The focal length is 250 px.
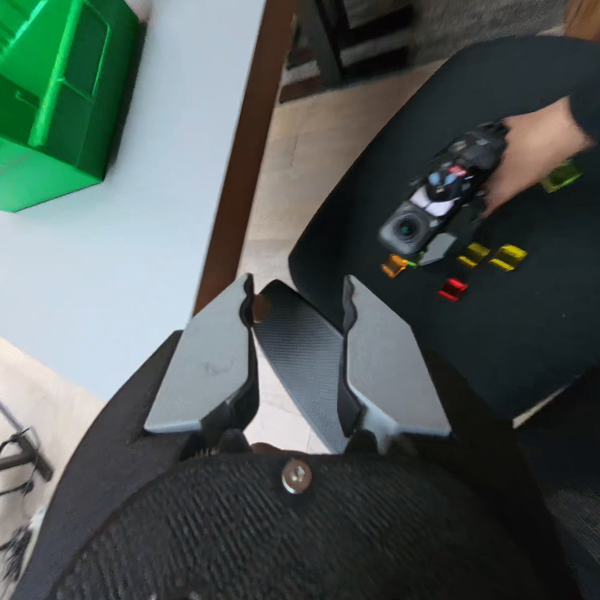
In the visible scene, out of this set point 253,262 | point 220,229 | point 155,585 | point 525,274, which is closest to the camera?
point 155,585

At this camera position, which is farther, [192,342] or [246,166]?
[246,166]

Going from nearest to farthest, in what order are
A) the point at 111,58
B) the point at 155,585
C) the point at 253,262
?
the point at 155,585 → the point at 111,58 → the point at 253,262

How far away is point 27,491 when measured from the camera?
5.381 ft

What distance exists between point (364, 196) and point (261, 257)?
2.409 feet

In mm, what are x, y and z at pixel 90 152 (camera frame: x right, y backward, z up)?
(-189, -228, 133)

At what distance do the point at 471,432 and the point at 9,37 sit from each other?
0.584 m

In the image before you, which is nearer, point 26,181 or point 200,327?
point 200,327

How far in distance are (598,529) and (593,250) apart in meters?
0.310

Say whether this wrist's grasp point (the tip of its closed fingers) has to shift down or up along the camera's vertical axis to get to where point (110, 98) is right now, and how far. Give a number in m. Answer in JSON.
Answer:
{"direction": "up", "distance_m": 0.175}

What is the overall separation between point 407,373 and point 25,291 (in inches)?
16.08

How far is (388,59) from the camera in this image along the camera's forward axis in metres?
0.961

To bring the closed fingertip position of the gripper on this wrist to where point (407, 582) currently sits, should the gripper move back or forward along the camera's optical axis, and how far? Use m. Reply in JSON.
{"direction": "back", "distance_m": 0.114}

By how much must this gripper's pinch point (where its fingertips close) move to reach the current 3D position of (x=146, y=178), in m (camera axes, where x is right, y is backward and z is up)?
(-0.127, -0.055, 0.085)

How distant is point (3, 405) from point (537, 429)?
132.60 inches

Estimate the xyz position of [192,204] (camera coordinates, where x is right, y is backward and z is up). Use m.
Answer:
(-0.074, -0.174, 0.066)

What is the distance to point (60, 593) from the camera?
37mm

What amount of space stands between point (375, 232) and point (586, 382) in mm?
318

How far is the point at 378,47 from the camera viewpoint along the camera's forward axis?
102.1 centimetres

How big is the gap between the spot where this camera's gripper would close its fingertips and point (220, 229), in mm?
62

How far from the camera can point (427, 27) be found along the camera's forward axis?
93.9cm

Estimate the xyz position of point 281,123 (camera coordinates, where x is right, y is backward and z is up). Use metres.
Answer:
(-0.089, -1.191, 0.836)

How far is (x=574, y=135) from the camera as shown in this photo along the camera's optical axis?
200 mm

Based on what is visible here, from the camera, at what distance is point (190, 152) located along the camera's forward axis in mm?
185

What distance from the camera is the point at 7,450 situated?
6.212ft

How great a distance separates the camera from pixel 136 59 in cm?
25.4

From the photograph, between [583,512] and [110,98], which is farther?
[110,98]
